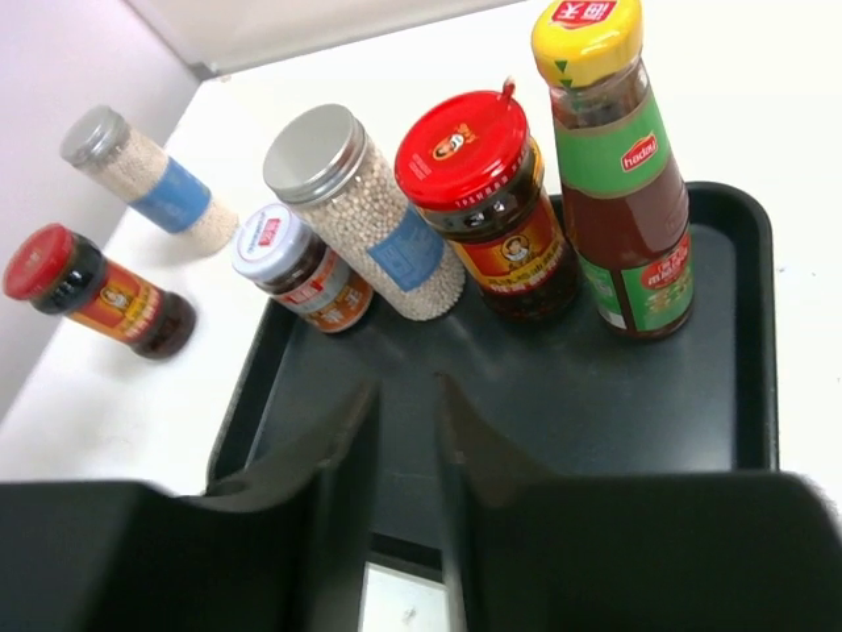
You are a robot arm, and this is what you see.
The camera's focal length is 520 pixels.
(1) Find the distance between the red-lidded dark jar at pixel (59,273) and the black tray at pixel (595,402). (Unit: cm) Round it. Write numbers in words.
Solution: thirty-nine centimetres
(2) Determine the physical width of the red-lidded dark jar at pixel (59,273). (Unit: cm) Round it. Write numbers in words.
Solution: six centimetres
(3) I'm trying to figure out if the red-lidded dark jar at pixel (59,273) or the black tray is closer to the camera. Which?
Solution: the black tray
